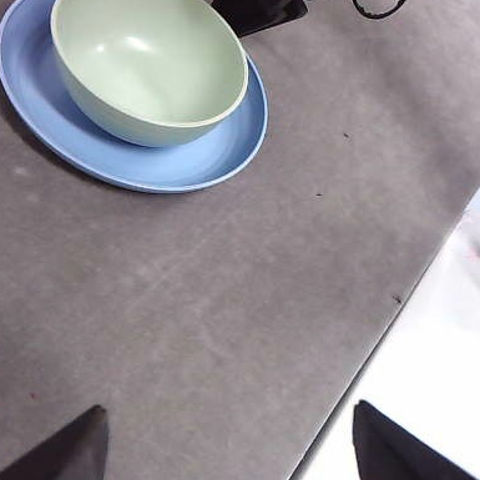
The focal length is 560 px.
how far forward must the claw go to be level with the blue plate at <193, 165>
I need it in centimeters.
33.0
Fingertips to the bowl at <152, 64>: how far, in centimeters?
40.1
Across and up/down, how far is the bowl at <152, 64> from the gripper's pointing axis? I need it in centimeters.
left by 6.6 / up by 7.7
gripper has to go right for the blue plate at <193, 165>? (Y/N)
N
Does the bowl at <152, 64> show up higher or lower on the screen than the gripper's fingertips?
higher
